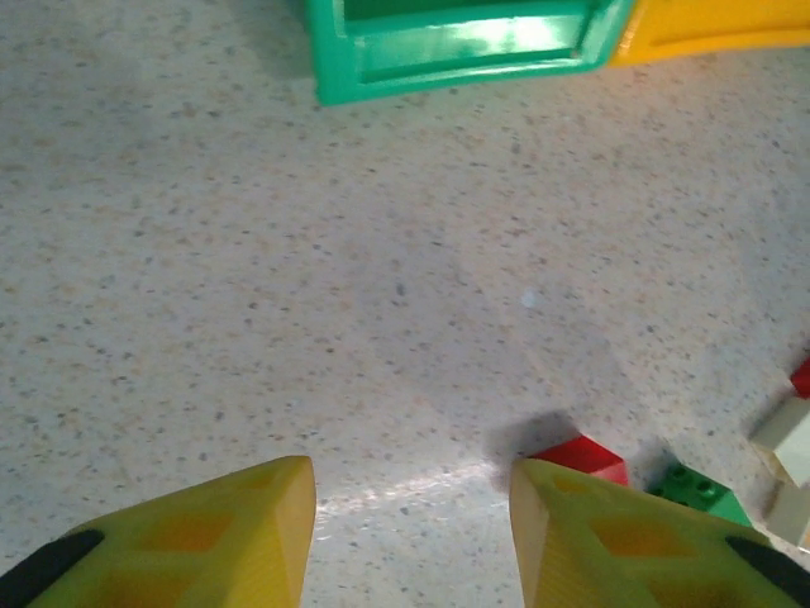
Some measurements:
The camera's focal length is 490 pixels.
In a Ken Burns effect going from the red brick at (x=581, y=460) to the cream brick at (x=791, y=443), does the view drift left or right? right
With left and right reversed by mistake, which of the red brick at (x=581, y=460) or the cream brick at (x=791, y=443) would be picked as 'the one on the left'? the cream brick
To approach the green brick at (x=695, y=492) from its side facing toward the gripper, should you come in from the left or right, in the camera's view? left
To move the green brick at (x=695, y=492) farther from the frame's centre, would a right or left pan of the camera help? left
